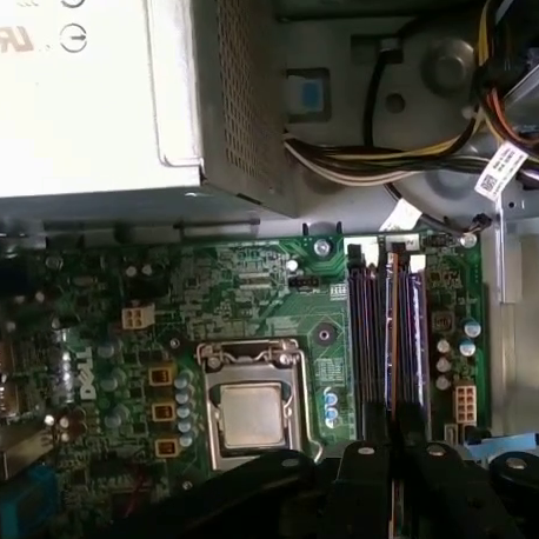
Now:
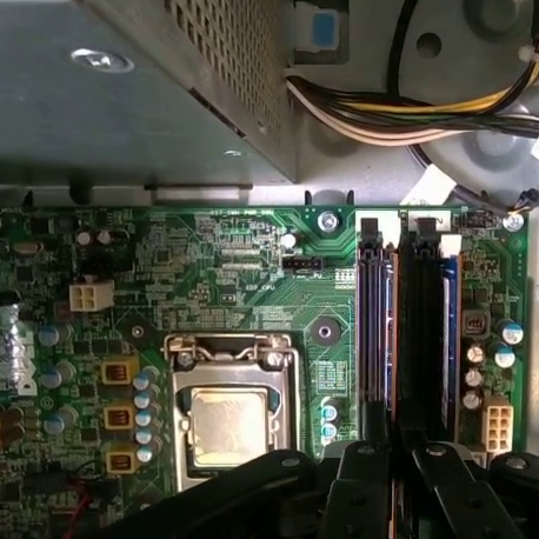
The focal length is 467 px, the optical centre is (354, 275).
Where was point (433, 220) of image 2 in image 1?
[403, 244]
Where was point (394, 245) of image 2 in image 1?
[375, 264]
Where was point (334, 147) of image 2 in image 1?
[324, 186]
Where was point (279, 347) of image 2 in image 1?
[288, 349]
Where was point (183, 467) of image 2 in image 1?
[216, 450]
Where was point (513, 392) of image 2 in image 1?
[477, 375]
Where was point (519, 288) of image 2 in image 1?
[477, 292]
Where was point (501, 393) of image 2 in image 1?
[468, 377]
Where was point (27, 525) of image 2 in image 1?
[92, 503]
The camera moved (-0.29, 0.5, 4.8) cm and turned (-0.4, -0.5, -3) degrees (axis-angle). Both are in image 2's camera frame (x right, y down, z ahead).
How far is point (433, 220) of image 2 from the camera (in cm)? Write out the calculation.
In image 1: (403, 244)
Lens distortion: small
With the camera's turn undone = (403, 244) rotated by (0.4, 0.5, 3) degrees = (409, 243)
Disparity in x = 409 - 433 = -24 px
Pixels from centre = 409 - 354 = 55 px
Depth = (focal length · move right - pixels from centre · move ahead) / disparity = (467 · (-0.29) - 55 · 4.8) / (-24) = (-135.43 - 264) / (-24) = -399.43 / (-24) = 16.6 cm
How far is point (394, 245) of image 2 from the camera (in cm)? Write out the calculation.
In image 1: (375, 264)
Lens distortion: small
With the camera's turn undone = (375, 264) rotated by (0.4, 0.5, 3) degrees = (380, 262)
Disparity in y = 262 - 245 = 17 px
Pixels from centre = 262 - 275 = -13 px
Depth = (focal length · move down - pixels from centre · move ahead) / disparity = (467 · 0.5 - (-13) · 4.8) / 17 = (233.5 - (-62.4)) / 17 = 295.9 / 17 = 17.4 cm
